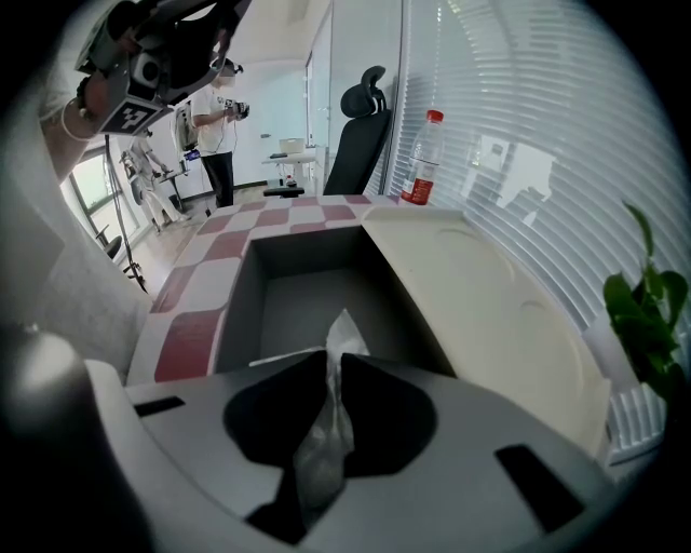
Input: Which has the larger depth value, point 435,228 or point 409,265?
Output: My answer is point 435,228.
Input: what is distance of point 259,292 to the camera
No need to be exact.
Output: Around 15 cm.
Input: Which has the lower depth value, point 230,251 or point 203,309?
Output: I'd say point 203,309.
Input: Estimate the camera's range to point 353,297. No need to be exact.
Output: About 17 cm.
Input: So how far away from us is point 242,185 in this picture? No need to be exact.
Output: About 313 cm.
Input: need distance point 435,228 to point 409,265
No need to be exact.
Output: My estimate is 8 cm.
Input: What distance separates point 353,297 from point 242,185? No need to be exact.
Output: Somewhere around 421 cm.
